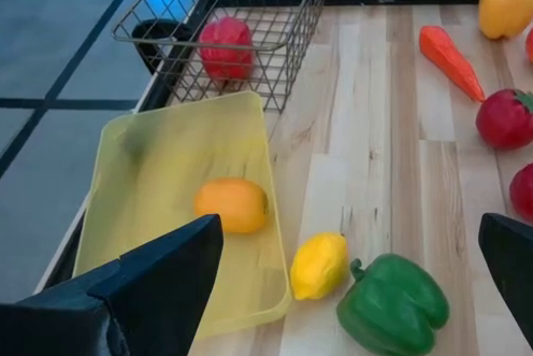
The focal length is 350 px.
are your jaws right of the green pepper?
no

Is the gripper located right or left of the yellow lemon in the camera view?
right

